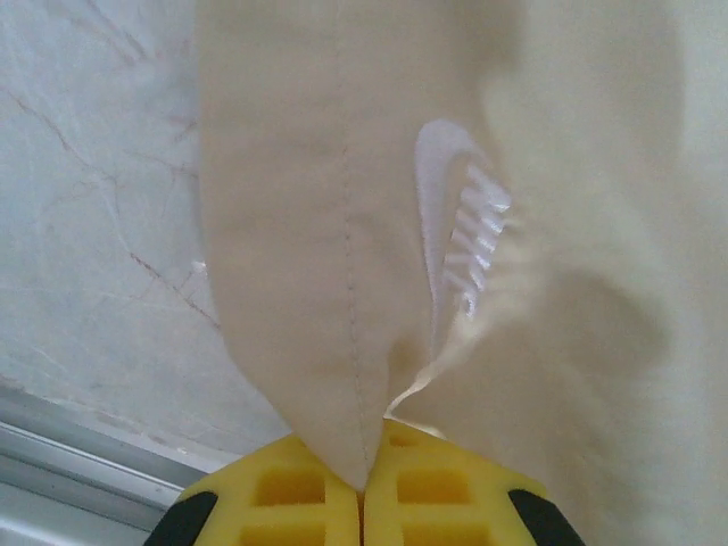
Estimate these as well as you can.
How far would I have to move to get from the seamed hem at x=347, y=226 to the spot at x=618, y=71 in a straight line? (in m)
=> ~0.058m.
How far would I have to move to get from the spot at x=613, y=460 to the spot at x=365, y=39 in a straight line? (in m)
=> ~0.109m.
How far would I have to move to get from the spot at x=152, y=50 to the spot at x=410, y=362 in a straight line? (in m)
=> ~0.075m.
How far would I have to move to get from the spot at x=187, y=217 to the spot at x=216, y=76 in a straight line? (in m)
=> ~0.027m.
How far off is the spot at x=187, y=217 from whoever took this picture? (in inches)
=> ~3.4in.
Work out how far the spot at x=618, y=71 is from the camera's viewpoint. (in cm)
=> ~8.2cm.
